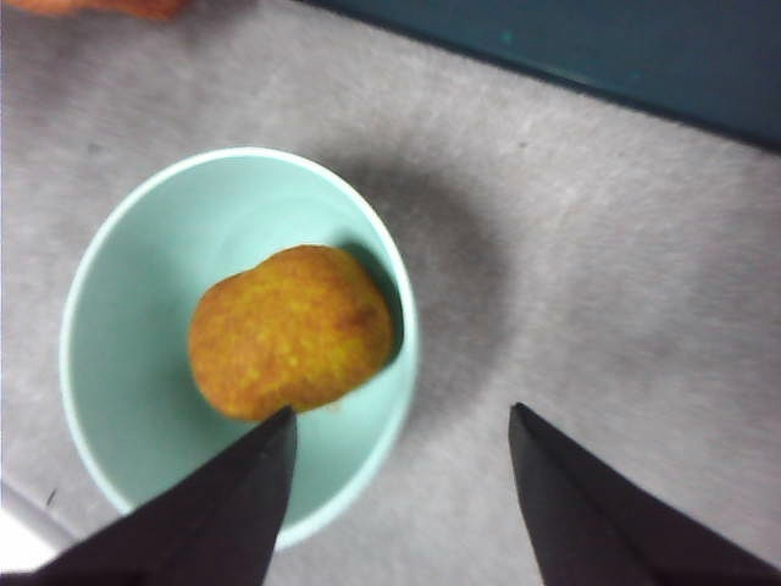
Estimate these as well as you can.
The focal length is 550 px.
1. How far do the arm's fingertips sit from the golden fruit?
6.2 centimeters
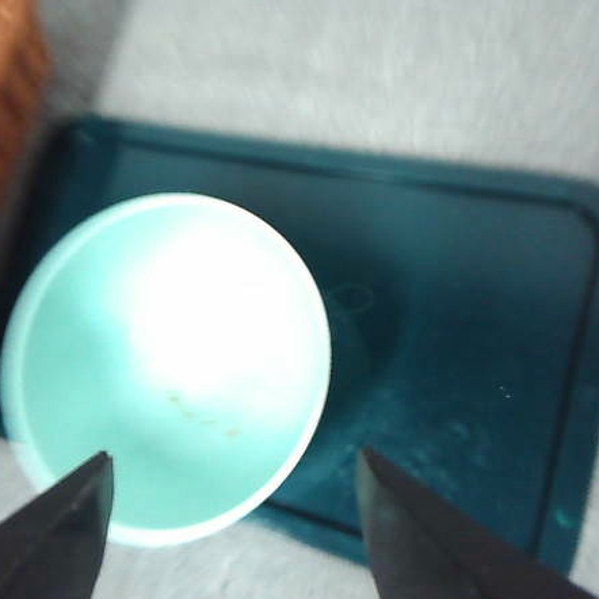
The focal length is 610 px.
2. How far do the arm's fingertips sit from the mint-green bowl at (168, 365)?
14.6 centimeters
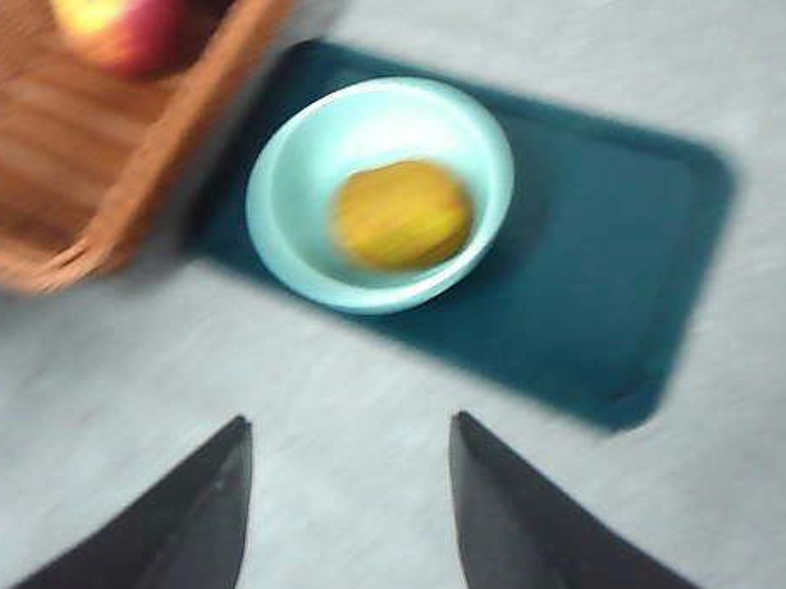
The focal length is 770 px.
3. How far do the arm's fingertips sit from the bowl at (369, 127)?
30.2 centimeters
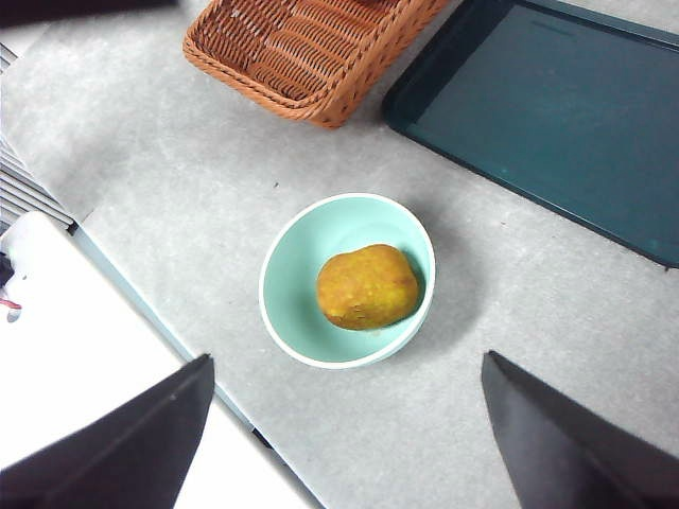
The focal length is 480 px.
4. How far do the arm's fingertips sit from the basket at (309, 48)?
40.9 centimeters
